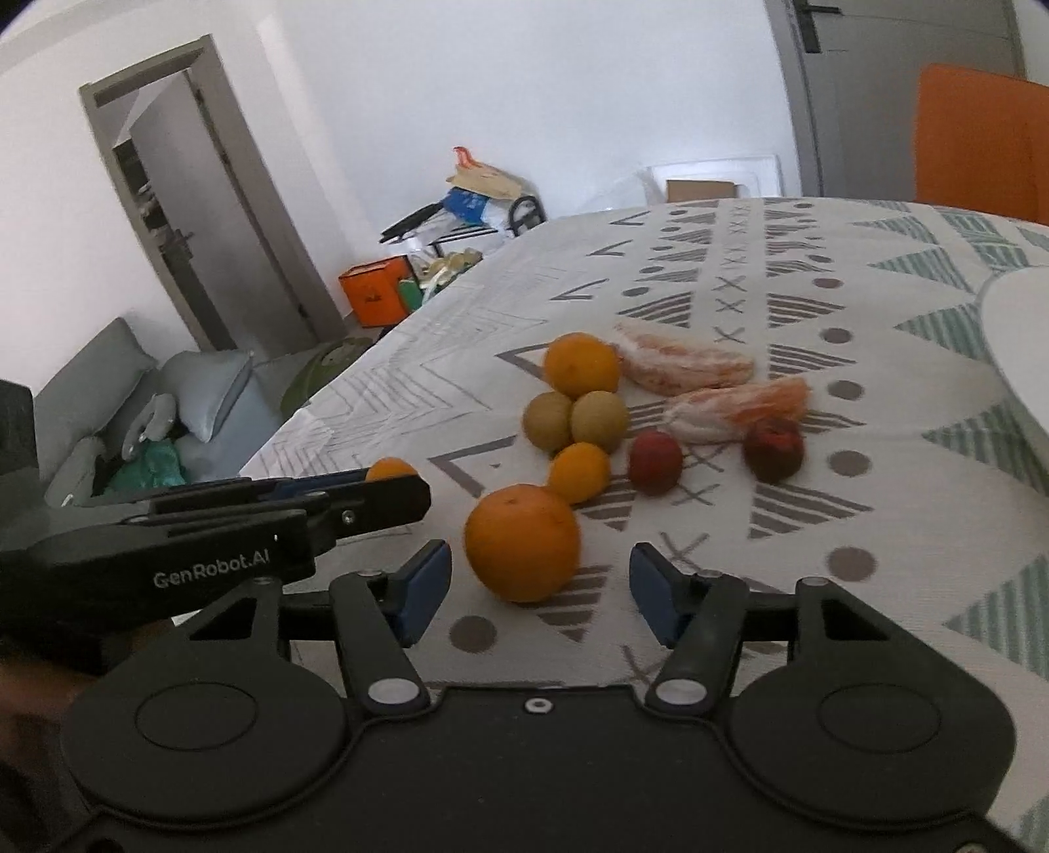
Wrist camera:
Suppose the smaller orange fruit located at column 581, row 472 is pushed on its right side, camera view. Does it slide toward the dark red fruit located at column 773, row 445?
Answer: No.
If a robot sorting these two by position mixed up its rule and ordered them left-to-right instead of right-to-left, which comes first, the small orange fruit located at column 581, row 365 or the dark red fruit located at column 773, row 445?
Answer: The small orange fruit.
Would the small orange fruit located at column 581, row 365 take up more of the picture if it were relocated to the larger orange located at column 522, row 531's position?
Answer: Yes.
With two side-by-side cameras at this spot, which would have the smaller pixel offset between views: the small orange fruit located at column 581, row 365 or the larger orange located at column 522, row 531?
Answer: The small orange fruit.
